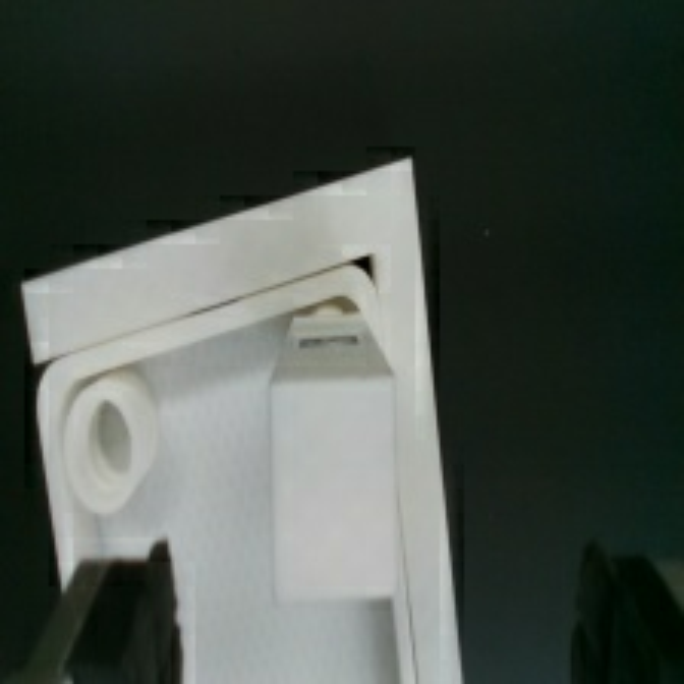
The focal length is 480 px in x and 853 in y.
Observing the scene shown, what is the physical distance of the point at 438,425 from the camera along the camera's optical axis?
24.7cm

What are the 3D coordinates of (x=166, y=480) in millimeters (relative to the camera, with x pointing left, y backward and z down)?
(90, -240, 40)

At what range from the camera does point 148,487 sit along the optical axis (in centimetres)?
23.9

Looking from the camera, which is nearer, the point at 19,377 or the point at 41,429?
the point at 41,429

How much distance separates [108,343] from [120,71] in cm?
7.5

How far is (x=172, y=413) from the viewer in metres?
0.238

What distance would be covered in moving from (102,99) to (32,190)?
4.2 cm

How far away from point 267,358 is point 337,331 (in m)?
0.073

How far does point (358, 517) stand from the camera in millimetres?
114

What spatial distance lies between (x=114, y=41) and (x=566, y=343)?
237 millimetres

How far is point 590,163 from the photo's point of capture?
0.242 m

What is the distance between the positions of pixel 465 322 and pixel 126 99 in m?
0.176

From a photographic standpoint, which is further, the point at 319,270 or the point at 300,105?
the point at 300,105

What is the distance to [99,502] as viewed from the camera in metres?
0.214

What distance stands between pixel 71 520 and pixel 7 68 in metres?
0.124

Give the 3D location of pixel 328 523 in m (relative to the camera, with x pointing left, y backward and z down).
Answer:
(0.004, -0.114, 0.025)

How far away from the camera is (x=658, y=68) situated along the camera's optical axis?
241 millimetres

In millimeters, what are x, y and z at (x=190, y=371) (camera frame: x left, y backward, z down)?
(77, -237, 10)

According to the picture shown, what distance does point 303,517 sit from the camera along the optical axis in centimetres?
11.3

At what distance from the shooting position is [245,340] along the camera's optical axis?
23.7cm
